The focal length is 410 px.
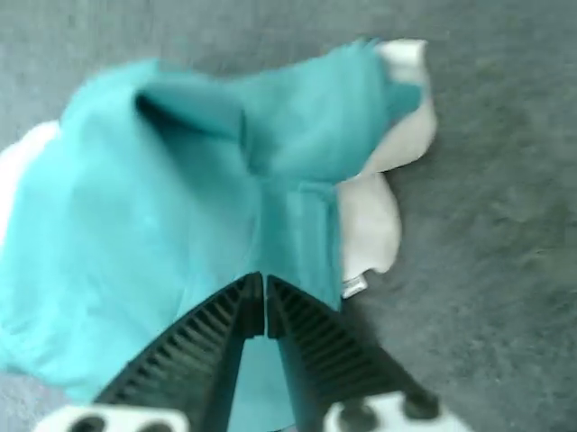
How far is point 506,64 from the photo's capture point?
211mm

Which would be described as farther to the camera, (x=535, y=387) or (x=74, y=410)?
(x=535, y=387)

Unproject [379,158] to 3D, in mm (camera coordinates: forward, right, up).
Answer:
(214, 51, 28)

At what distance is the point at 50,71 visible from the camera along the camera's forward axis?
0.831 ft

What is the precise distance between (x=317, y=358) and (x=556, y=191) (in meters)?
0.19

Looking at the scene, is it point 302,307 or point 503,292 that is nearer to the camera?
point 302,307

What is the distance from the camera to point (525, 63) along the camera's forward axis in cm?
21.0

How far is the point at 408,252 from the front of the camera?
0.23m

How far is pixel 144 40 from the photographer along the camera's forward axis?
0.24 meters

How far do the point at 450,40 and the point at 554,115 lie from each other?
6.7 cm

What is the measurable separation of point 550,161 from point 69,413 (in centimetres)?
23.9

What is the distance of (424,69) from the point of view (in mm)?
215

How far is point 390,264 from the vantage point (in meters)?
0.23

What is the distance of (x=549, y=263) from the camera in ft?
0.74

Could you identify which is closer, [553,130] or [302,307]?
[302,307]

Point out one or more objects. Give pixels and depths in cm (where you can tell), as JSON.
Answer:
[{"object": "white shirt", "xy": [374, 211], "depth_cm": 22.3}, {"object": "teal shirt", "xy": [154, 207]}]

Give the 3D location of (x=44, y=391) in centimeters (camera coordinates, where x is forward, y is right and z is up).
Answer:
(27.7, -15.9, -12.1)

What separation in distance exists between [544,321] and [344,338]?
0.19 meters
